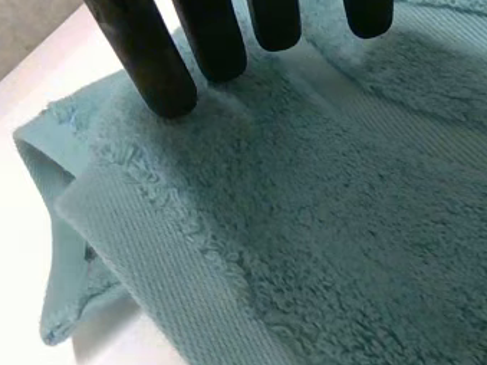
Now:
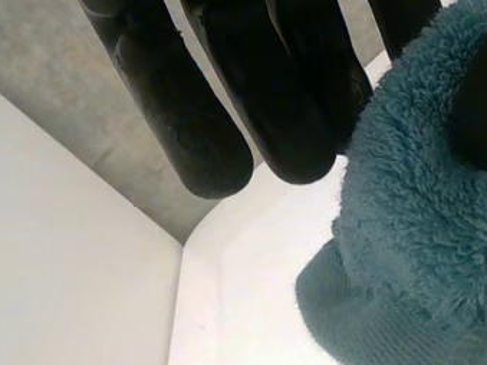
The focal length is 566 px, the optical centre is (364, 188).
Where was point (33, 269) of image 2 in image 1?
out of view
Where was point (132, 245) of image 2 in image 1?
out of view
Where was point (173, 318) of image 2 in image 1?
out of view
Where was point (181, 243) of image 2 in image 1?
out of view
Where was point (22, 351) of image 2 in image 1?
out of view
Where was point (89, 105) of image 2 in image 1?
out of view
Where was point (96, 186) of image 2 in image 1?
out of view
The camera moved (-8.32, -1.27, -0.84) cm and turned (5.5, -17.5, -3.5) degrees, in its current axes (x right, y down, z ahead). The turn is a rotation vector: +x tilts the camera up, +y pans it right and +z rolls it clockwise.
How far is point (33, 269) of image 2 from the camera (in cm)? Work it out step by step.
In image 1: out of view, so can't triangulate
Estimated depth ~ 43.5 cm
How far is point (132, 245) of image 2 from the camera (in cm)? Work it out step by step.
In image 1: out of view, so can't triangulate
Estimated depth ~ 59.1 cm
